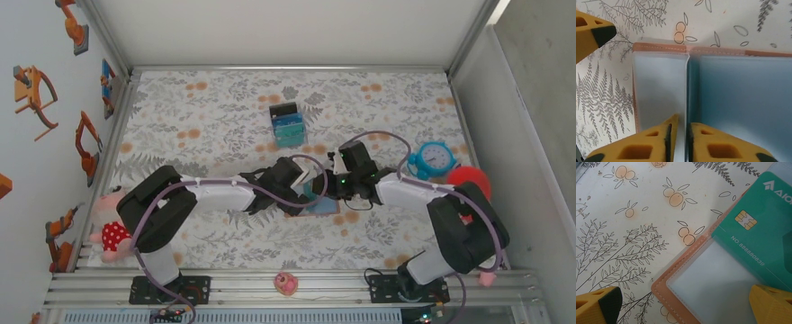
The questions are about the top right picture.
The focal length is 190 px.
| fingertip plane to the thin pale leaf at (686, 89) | 1.6 inches |
